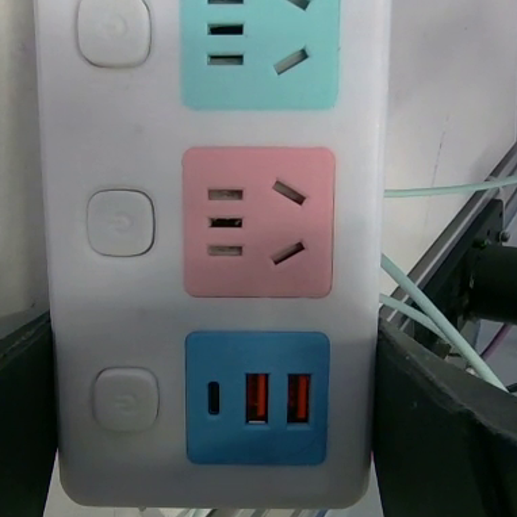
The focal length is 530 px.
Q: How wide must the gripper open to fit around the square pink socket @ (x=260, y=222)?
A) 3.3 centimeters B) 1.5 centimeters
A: A
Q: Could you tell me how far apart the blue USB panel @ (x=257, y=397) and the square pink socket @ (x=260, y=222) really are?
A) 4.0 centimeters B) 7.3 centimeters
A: A
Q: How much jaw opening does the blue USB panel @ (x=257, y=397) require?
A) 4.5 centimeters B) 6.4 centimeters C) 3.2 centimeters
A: C
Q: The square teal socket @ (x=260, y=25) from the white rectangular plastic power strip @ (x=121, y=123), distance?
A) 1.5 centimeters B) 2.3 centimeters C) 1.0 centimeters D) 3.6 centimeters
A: D
